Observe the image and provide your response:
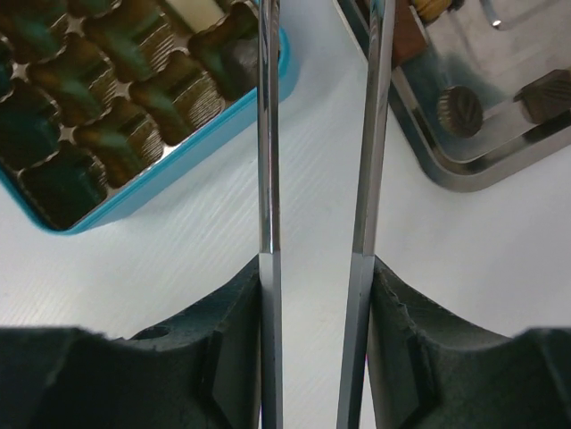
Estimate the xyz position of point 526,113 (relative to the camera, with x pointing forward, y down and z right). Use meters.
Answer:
(0.247, -0.069, 0.164)

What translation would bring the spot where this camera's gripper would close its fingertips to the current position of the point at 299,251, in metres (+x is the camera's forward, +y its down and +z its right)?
(0.133, 0.010, -0.001)

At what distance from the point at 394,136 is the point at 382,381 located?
0.652 feet

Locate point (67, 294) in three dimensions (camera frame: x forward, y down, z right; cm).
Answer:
(31.0, 6.1, -16.6)

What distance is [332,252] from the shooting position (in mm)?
279

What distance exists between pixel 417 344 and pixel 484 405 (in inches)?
0.74

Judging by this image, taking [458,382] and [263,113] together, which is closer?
[458,382]

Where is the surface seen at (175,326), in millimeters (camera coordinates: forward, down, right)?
(80, 23, -22)

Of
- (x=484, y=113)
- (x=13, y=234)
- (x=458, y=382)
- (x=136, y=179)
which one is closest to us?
(x=458, y=382)

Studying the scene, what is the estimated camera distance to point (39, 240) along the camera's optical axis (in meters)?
0.30

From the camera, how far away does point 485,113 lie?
250 millimetres

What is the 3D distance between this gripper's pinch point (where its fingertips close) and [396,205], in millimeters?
139

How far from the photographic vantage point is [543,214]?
257 mm

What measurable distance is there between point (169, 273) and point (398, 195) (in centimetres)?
17.8

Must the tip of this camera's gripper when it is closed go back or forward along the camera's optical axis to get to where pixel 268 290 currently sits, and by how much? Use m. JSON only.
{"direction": "back", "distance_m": 0.034}

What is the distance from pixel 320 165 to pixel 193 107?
3.77 inches

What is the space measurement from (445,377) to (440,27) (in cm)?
25.7

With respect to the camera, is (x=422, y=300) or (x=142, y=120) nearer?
(x=422, y=300)

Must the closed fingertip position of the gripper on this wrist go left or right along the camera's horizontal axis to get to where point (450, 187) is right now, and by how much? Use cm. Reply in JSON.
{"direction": "right", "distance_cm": 9.9}

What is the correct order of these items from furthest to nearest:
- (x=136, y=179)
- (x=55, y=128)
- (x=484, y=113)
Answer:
1. (x=55, y=128)
2. (x=484, y=113)
3. (x=136, y=179)

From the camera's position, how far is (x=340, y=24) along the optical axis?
0.25m

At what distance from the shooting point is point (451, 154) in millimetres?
257

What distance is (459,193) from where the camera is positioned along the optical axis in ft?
0.86

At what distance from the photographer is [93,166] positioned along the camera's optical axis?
11.25 inches

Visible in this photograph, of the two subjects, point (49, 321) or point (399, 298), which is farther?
point (49, 321)

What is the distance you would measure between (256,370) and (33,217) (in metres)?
0.20

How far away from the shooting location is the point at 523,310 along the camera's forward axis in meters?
0.27
